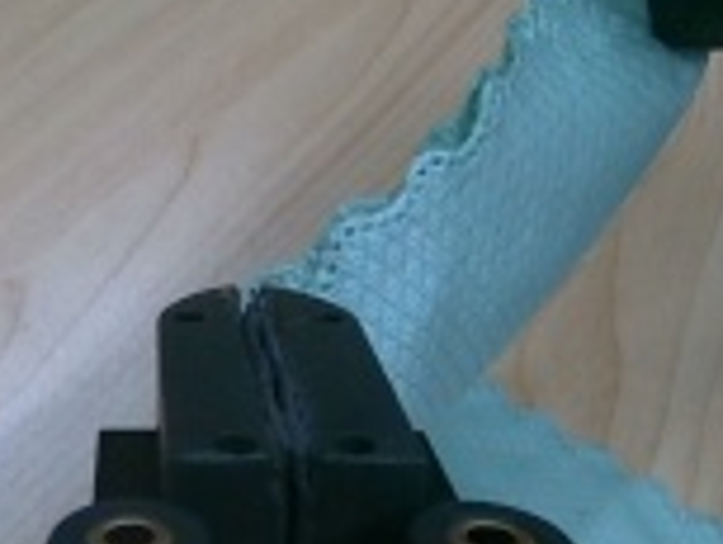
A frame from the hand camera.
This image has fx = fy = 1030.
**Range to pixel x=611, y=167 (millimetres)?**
146

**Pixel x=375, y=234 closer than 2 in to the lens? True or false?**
false

